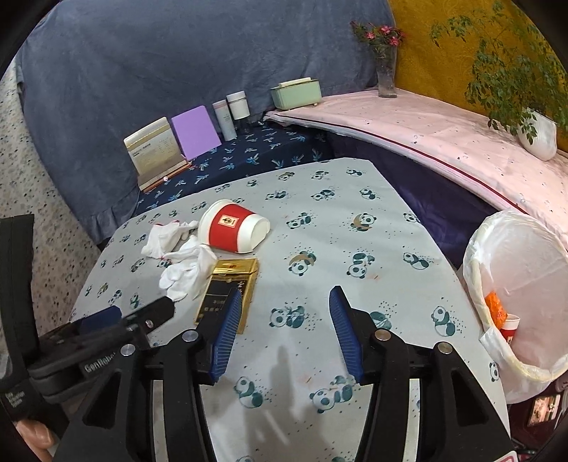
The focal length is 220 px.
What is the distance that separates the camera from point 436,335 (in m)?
0.15

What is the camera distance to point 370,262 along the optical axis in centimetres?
23.1

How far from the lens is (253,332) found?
0.667ft

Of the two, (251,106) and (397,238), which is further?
(251,106)

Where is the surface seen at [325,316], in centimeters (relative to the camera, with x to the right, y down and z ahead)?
(3.7, 7.3, 19.9)

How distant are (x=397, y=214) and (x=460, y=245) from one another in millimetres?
422

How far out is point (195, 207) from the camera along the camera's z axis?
16.70 inches

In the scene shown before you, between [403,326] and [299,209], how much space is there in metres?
0.22

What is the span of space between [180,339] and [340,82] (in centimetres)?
122.6

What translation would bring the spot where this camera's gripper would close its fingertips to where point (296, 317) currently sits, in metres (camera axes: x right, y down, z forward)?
(0.009, 0.040, 0.076)

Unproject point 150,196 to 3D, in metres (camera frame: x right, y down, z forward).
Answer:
(-0.461, -0.146, 0.641)

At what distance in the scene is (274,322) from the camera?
20.7 centimetres

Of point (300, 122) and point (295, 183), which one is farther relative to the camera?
point (300, 122)

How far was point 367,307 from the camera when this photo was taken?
0.634ft

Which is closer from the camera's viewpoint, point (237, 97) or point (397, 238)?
point (397, 238)

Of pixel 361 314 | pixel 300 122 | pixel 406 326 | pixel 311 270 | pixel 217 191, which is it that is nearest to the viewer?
pixel 361 314

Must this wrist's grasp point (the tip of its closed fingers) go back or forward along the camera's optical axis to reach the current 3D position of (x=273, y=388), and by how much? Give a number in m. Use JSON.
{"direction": "forward", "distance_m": 0.029}

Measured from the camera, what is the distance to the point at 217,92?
769mm

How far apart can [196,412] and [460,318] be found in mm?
221

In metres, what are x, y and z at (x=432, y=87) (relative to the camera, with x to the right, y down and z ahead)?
(0.709, -0.730, 0.689)

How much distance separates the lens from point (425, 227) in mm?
595

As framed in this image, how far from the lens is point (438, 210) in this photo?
51.6 centimetres

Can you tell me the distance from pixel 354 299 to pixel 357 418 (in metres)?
0.12

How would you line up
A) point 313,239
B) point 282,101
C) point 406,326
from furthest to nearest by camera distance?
point 282,101
point 313,239
point 406,326

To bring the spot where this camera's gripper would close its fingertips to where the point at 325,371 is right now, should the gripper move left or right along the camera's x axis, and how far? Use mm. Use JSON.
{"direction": "right", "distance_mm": 33}

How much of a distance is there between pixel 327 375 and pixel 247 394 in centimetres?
7.2

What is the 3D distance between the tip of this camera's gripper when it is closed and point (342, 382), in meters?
0.10
